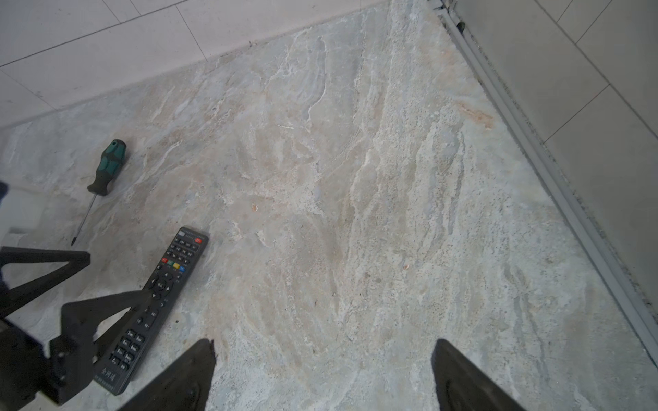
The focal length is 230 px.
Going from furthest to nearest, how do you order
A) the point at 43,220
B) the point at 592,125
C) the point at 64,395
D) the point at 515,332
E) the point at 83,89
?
the point at 83,89
the point at 43,220
the point at 592,125
the point at 515,332
the point at 64,395

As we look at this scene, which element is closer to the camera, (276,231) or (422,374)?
(422,374)

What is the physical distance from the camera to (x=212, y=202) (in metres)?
0.327

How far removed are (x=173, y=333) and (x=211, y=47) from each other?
0.470m

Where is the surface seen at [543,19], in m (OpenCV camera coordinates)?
(0.287, -0.241, 0.296)

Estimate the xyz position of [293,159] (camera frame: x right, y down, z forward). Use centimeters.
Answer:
(-3.4, -8.2, 32.9)

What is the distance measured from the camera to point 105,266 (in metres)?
0.321

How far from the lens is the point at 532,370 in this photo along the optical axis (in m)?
0.213

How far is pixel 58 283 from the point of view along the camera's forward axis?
0.774 ft

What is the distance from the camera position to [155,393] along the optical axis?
6.3 cm

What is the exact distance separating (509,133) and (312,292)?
1.012 ft

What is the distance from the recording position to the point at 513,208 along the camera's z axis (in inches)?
10.27

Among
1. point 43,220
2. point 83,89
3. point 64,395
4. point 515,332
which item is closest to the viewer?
point 64,395

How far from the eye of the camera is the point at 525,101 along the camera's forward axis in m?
0.337

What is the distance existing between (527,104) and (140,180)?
590mm

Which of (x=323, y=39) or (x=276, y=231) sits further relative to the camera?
(x=323, y=39)

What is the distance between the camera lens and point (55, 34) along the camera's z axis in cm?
38.4

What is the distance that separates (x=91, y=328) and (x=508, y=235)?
39.8 centimetres

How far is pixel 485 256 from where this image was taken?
0.819 feet

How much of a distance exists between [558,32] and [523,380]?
1.224ft

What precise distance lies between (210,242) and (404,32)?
42.9 centimetres

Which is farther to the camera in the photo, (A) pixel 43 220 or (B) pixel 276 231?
(A) pixel 43 220

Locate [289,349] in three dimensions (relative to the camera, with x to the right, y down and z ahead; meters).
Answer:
(-0.029, 0.130, 0.250)
